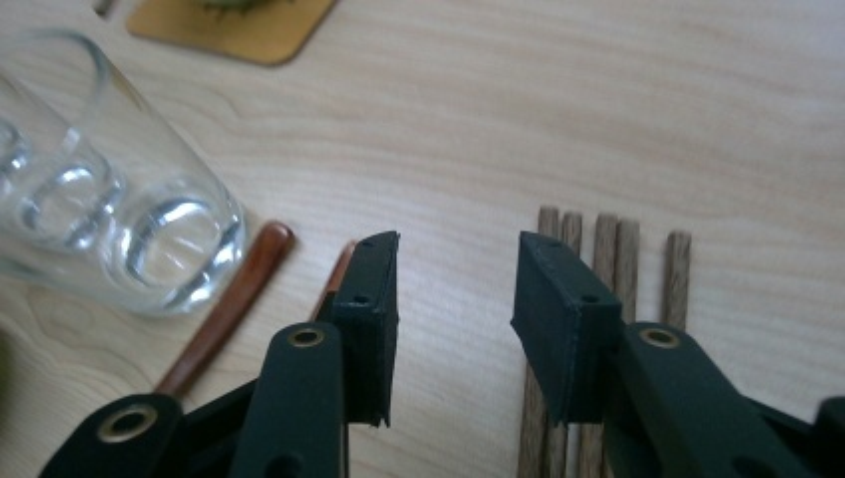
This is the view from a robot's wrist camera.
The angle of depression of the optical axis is 62 deg.
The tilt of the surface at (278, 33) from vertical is 89 deg.
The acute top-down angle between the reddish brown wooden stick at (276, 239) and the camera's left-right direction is 61 deg.
